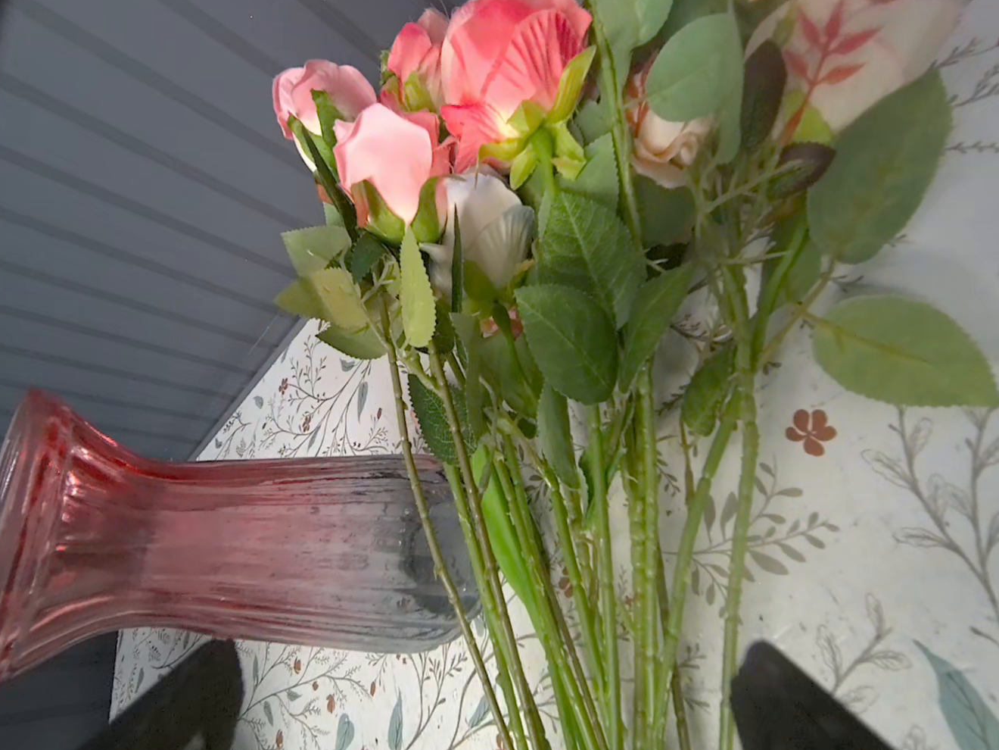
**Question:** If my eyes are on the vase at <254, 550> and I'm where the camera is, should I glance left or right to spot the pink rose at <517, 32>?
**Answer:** right

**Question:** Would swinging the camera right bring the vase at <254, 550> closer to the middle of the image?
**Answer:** no

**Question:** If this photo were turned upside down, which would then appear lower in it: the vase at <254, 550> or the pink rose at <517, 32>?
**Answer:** the pink rose

